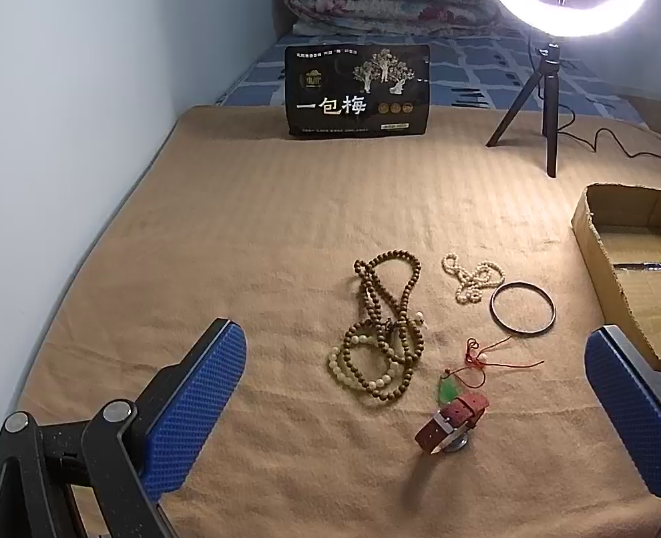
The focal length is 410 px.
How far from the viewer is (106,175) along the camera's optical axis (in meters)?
0.54

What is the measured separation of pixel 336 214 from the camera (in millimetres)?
518

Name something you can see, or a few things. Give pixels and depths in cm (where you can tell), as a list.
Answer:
- black printed packet (358, 91): 60.9 cm
- brown bead necklace (385, 321)
- red-strapped watch (452, 421): 27.4 cm
- green pendant (476, 368): 35.1 cm
- dark bangle (523, 311)
- pale bead bracelet (469, 278)

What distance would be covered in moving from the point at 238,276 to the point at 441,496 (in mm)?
305

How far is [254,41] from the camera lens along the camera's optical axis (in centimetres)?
102.1

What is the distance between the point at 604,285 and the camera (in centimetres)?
35.4

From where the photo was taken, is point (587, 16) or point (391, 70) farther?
point (391, 70)

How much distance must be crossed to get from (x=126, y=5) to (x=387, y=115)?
1.545 feet

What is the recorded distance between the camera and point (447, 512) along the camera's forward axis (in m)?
0.27

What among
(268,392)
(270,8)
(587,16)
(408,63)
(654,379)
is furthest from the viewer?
(270,8)

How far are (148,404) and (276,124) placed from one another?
67.8 cm

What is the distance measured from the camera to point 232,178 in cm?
59.2

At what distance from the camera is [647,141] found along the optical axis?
61.4 centimetres

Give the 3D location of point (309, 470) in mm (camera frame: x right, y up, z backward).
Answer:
(-23, -163, -307)

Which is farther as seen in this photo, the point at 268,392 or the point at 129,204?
the point at 129,204

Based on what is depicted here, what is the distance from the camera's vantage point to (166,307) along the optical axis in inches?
16.96

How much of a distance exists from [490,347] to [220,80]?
83.1 centimetres

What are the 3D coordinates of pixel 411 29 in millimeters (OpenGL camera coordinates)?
(234, 751, -1123)
